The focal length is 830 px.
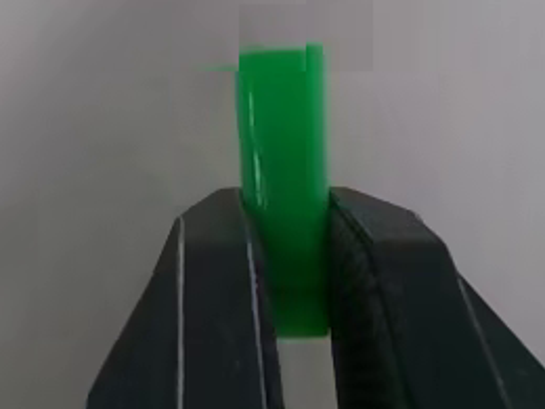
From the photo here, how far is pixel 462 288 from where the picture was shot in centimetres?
7.3

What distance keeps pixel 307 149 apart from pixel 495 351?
32mm

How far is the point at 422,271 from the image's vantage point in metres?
0.07

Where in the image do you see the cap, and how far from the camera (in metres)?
(284, 173), 0.091 metres

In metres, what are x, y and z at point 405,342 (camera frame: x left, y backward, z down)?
(-0.010, -0.068, 0.011)

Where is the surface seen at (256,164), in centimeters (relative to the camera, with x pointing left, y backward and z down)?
(0.2, -9.1, -0.4)

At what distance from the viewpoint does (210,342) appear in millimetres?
67

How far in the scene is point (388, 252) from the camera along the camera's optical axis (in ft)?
0.25

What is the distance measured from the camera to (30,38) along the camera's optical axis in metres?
0.12

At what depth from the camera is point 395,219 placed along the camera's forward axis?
85 mm

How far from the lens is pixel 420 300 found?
0.233ft

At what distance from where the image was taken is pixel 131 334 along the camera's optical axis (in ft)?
0.22
